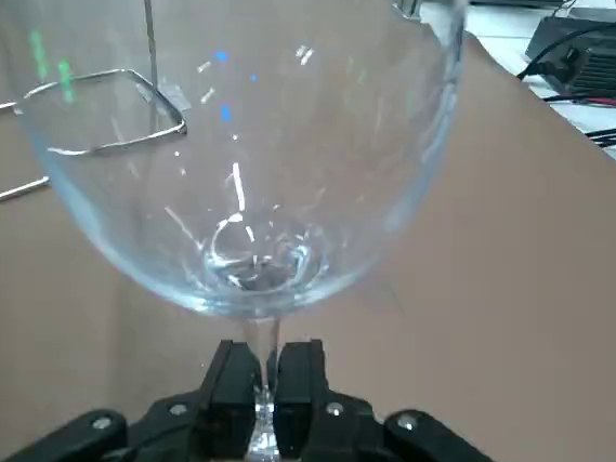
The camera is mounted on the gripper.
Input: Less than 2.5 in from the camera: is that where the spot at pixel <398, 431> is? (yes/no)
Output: No.
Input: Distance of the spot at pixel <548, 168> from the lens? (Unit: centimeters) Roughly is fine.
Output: 39 cm.
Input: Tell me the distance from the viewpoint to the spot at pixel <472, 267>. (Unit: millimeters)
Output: 284 mm.
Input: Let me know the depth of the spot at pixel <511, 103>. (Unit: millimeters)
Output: 474 mm.
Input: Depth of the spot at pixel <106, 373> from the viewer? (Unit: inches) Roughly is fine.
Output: 8 in.
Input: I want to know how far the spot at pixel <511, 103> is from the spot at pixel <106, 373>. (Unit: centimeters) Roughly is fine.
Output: 48 cm.
